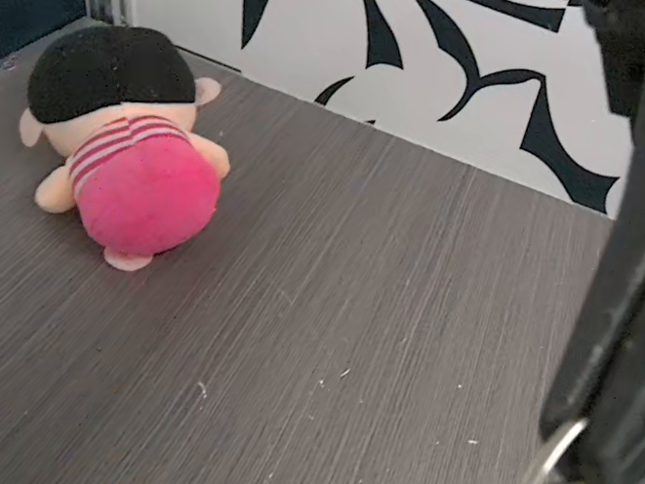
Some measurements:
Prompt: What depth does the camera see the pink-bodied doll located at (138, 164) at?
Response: Approx. 496 mm

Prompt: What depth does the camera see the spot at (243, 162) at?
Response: Approx. 619 mm

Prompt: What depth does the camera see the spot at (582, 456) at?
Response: Approx. 81 mm

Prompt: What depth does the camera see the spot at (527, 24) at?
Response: Approx. 620 mm

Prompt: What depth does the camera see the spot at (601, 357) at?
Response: Approx. 81 mm

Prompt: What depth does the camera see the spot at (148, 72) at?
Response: Approx. 546 mm

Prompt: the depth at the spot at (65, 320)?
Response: Approx. 484 mm

